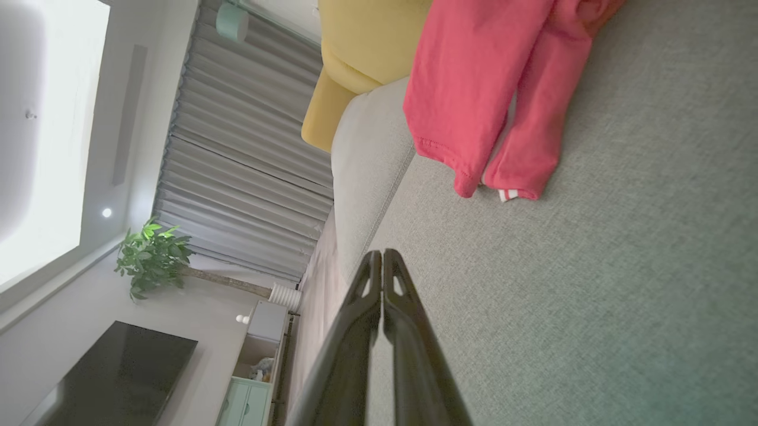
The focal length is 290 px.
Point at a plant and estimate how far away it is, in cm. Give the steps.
Position in the image: (151, 258)
Opposite edges: (140, 299), (163, 226)
Span in the image = sqrt((163 - 140)^2 + (299 - 226)^2) = 77 px
Physical span ≈ 78.5 cm
Depth = focal length * physical span / span in the image = 290 * 78.5 / 77 = 295.6 cm
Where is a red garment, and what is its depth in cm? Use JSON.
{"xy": [480, 89], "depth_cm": 19.0}
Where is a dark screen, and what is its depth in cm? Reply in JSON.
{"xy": [112, 373], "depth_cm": 210.5}
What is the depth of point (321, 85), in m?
2.569
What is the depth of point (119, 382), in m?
2.071
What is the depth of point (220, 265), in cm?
390.5
